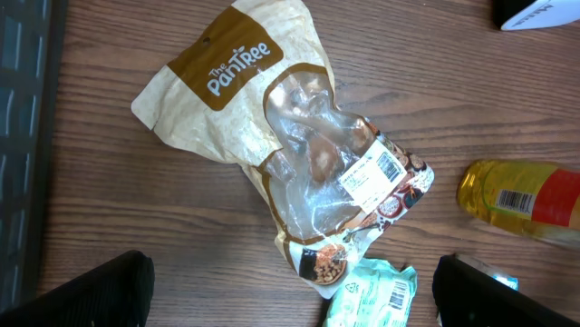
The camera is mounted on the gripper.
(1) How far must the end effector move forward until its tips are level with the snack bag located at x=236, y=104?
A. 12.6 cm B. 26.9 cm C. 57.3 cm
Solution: A
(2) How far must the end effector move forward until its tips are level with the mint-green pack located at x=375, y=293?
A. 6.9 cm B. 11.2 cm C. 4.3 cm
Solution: B
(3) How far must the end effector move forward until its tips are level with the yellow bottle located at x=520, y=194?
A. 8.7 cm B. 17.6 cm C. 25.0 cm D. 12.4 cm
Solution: D
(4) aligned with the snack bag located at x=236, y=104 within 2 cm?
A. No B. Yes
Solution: A
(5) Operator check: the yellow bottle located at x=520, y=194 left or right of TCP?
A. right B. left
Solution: A
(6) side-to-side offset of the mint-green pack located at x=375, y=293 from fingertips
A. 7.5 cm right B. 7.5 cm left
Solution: A
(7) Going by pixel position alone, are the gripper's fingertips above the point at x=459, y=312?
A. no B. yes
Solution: B
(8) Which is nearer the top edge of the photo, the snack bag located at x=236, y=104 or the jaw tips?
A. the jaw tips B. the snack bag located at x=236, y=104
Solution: B
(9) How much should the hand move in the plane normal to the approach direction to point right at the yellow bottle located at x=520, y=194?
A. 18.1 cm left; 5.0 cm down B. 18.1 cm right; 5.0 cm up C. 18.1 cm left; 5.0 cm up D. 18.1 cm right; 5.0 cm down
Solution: D
